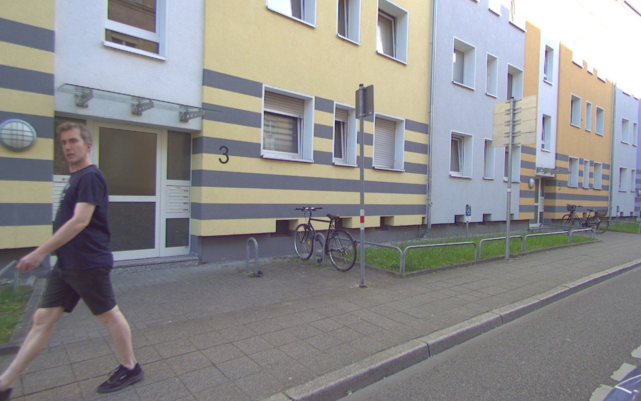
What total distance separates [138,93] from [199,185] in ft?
5.54

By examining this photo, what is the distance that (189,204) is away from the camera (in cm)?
684

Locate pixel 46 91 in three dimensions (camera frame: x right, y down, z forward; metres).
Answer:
(-3.63, -1.39, 5.04)

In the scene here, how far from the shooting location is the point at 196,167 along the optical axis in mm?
6693

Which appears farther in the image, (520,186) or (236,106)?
(520,186)

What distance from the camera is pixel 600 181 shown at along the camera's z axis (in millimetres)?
20305

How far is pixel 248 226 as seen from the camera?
7152 millimetres

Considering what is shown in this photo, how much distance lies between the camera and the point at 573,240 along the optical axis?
38.4 ft

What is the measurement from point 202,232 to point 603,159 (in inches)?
853

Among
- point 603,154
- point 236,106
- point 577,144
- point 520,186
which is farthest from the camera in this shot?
point 603,154

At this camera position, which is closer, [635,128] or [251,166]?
[251,166]

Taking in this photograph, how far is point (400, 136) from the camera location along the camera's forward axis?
1027 centimetres

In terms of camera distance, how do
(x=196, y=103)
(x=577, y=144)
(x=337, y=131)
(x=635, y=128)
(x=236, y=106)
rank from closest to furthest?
(x=196, y=103) < (x=236, y=106) < (x=337, y=131) < (x=577, y=144) < (x=635, y=128)

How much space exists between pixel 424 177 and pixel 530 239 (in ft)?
11.4

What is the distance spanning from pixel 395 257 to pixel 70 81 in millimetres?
5837

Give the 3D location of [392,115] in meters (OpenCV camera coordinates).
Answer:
(1.86, -2.12, 9.82)

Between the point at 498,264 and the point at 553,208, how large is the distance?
37.0ft

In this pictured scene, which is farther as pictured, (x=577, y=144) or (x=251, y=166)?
(x=577, y=144)

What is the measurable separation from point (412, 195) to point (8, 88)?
28.7ft

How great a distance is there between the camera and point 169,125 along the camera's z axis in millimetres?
6261

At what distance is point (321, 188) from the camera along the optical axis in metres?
8.28

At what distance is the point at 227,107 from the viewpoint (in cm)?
676

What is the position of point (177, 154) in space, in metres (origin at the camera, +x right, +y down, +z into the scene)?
(-2.50, -0.77, 6.64)
